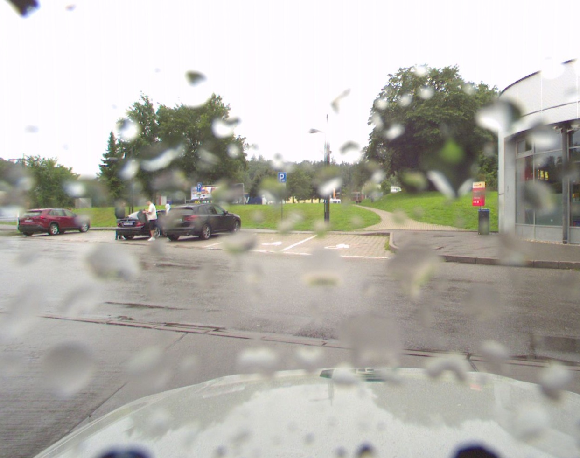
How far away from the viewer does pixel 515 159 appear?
51.5ft

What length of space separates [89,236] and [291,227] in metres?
11.7

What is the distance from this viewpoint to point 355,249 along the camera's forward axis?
14.6 metres

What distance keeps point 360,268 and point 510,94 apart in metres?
9.67

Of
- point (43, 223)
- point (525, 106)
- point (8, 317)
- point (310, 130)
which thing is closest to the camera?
point (8, 317)

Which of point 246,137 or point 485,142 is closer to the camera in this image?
point 485,142

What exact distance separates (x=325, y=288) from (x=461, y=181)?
33.6 meters

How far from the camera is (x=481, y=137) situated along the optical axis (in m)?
40.1

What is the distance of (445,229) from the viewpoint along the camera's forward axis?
18692 millimetres

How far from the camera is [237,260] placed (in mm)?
13181

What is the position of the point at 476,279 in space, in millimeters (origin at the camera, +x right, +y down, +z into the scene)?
(3547, 957, 8240)

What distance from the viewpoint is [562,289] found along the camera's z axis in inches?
278

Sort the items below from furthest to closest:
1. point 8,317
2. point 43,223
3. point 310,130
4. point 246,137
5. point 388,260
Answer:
point 246,137 > point 43,223 > point 310,130 > point 388,260 > point 8,317

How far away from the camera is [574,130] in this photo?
13679 millimetres

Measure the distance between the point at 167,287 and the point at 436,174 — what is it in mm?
43398

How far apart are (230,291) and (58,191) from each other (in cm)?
7974

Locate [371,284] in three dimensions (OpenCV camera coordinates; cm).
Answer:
(151, 100, 822)

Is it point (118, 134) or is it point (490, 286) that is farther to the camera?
point (118, 134)

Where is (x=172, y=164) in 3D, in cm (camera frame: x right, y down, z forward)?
(-1273, -713, 5237)

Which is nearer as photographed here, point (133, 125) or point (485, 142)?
point (485, 142)

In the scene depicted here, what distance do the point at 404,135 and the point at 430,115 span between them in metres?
5.93

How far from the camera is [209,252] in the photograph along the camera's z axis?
1537 cm

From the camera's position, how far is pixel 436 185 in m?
47.8
